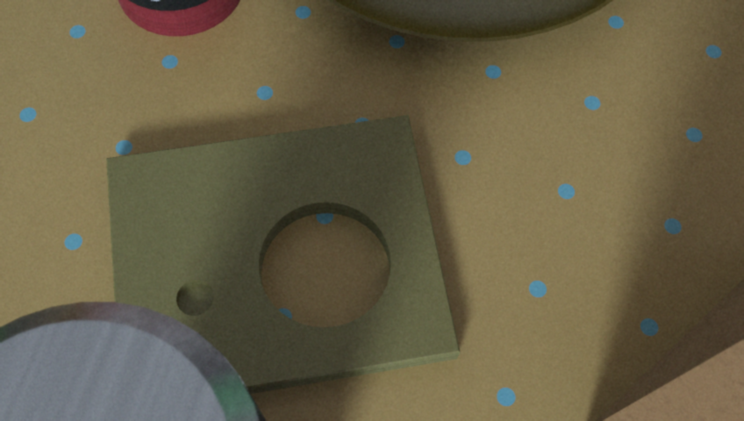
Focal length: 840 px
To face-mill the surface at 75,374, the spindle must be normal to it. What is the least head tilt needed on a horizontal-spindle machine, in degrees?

About 90 degrees.

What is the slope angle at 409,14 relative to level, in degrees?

About 24 degrees.

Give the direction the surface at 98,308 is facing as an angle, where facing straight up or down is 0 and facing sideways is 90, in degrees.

About 45 degrees.

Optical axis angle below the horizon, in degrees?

About 67 degrees.

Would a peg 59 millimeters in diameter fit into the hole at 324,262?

No.

